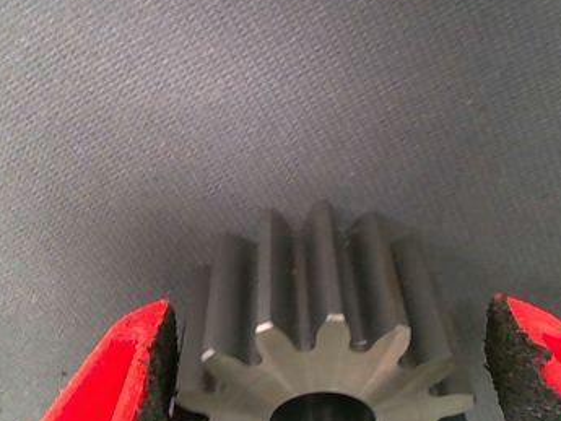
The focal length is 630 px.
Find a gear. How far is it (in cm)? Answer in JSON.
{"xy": [317, 369], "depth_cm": 7.9}
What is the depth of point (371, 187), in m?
0.09
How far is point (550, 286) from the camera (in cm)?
10.3
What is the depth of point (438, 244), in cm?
9.9
